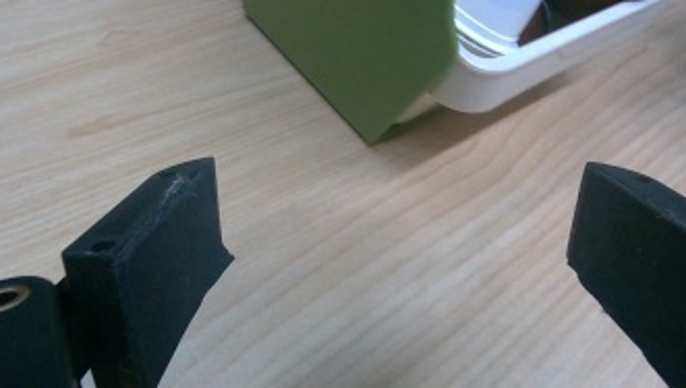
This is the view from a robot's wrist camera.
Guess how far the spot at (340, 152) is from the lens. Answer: around 8 in
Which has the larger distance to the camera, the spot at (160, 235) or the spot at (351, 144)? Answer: the spot at (351, 144)
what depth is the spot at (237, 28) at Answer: around 10 in
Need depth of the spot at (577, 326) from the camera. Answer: around 6 in
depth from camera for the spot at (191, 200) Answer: around 3 in
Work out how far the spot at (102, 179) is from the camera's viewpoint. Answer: around 7 in
